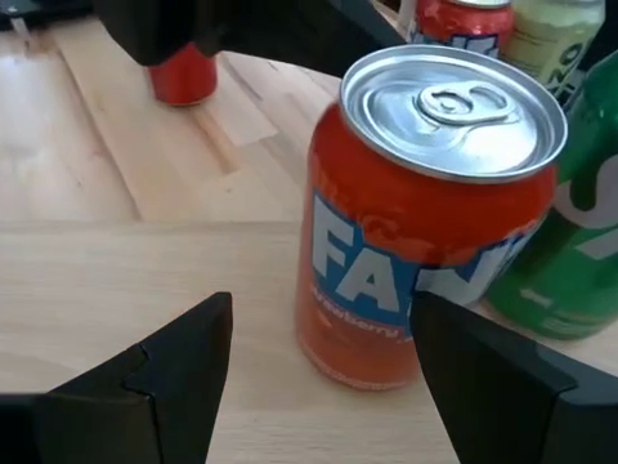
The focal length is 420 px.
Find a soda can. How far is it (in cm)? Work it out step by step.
Location: (183, 77)
Edge pixels: (155, 96), (214, 62)
Span in the image = sqrt((214 - 155)^2 + (96 - 62)^2) = 68 px
Physical span ≈ 6.0 cm
Depth = focal length * physical span / span in the image = 420 * 6.0 / 68 = 37.1 cm
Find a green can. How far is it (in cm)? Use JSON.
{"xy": [616, 242], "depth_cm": 13.9}
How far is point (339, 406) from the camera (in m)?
0.174
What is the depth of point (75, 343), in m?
0.188
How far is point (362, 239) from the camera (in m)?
0.107
